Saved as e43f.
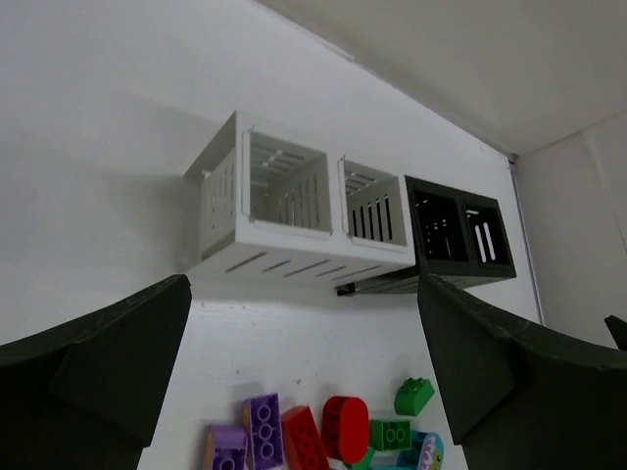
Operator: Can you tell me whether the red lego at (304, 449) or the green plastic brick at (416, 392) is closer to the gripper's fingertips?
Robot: the red lego
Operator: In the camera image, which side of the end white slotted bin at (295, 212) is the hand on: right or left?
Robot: right
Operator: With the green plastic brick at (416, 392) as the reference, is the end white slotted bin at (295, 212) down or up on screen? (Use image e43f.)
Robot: up
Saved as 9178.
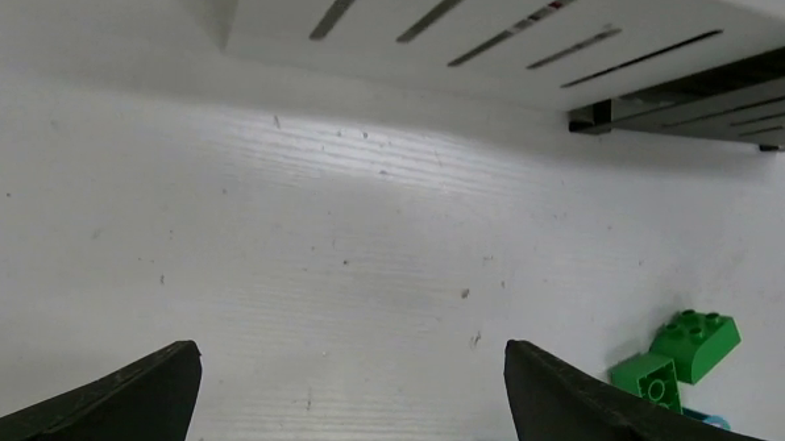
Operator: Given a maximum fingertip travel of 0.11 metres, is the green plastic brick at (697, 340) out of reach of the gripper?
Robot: yes
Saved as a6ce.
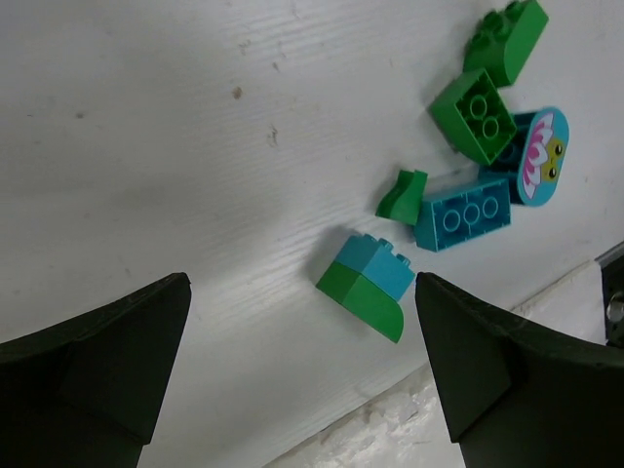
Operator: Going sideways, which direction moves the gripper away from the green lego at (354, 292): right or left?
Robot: left
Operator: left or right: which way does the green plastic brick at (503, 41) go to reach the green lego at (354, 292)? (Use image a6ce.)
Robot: left
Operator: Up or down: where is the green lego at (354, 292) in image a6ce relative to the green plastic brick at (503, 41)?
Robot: down
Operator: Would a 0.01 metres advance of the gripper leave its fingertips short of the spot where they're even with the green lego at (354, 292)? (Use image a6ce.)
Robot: yes
